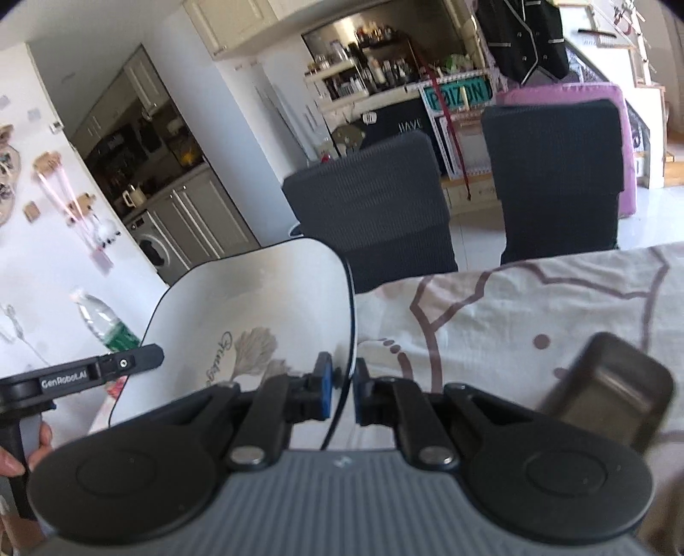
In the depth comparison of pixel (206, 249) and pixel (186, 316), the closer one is pixel (186, 316).
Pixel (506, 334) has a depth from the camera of 0.3 m.
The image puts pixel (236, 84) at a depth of 1.7 m.
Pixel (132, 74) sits 1.7 m from the camera.
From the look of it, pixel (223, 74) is 1.6 m from the camera.
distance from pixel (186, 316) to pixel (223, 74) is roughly 2.1 m
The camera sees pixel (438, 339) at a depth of 0.4 m.
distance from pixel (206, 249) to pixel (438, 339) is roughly 2.8 m
